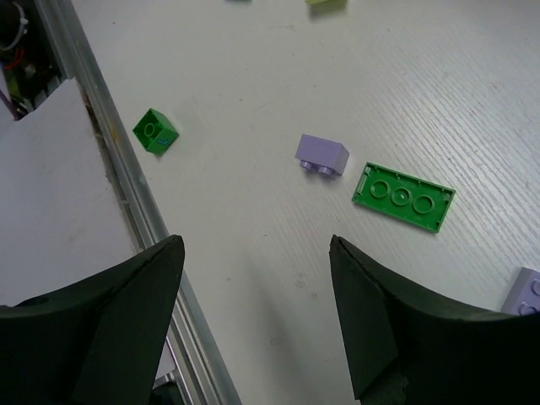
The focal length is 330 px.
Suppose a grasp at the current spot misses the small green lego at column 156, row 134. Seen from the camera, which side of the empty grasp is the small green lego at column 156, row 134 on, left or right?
left
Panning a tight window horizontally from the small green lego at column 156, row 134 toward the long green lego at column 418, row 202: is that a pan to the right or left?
right
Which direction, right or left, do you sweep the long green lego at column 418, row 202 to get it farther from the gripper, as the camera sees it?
right
